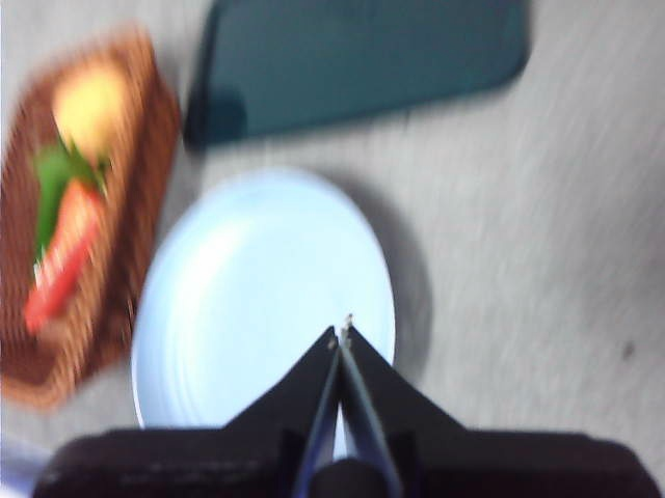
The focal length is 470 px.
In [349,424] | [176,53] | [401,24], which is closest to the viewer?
[349,424]

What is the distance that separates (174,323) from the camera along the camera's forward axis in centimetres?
33.2

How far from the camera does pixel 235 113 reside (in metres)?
0.369

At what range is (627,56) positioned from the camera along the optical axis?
0.231m

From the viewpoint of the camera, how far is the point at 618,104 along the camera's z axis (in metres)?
0.227

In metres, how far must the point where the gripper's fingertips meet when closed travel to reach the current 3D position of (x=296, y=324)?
0.171

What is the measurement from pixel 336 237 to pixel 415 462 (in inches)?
9.28

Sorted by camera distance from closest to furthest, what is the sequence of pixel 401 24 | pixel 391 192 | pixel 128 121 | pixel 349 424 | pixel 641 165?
pixel 349 424 → pixel 641 165 → pixel 391 192 → pixel 401 24 → pixel 128 121

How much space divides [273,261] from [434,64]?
0.160 meters

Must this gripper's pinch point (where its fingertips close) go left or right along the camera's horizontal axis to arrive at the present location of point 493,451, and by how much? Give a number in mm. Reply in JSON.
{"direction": "right", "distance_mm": 17}

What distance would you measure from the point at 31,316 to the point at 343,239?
0.275 metres

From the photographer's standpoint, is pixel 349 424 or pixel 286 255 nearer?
pixel 349 424

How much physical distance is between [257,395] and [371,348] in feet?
0.659

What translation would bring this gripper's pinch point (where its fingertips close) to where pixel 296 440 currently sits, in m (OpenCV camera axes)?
(-0.007, -0.001, -0.054)

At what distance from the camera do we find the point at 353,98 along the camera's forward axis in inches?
12.15

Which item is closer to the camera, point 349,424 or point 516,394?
point 349,424

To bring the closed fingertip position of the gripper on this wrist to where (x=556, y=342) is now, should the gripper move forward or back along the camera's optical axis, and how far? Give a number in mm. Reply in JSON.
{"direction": "forward", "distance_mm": 92}

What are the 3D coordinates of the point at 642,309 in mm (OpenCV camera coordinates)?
(129, 27, 201)

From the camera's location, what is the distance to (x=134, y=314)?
364 millimetres

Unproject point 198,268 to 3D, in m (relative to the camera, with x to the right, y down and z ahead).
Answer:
(-0.104, 0.015, 0.343)

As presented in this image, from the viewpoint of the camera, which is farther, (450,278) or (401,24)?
(401,24)

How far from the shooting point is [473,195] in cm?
25.5

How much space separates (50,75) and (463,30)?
371 mm

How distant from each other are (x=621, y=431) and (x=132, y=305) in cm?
32.4

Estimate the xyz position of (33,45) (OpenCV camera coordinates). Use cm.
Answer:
(-42.7, -28.3, 65.1)

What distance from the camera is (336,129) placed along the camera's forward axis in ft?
1.036

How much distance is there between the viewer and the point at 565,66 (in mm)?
246
